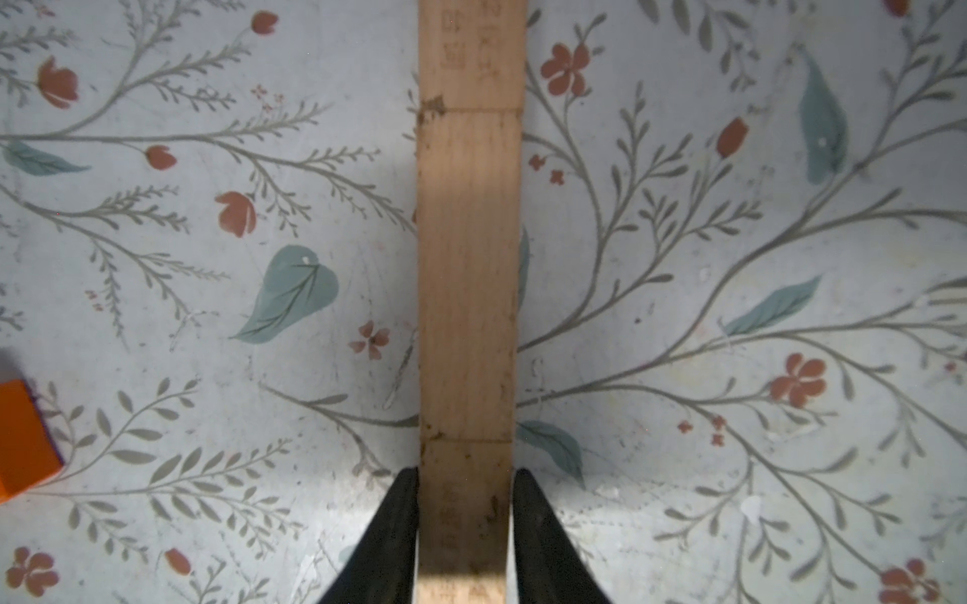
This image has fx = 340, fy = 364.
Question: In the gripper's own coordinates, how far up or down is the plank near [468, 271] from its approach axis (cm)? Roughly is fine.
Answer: 6 cm up

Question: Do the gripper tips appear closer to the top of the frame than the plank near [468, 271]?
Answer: no

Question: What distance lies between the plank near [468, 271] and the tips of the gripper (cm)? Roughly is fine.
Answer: 6 cm

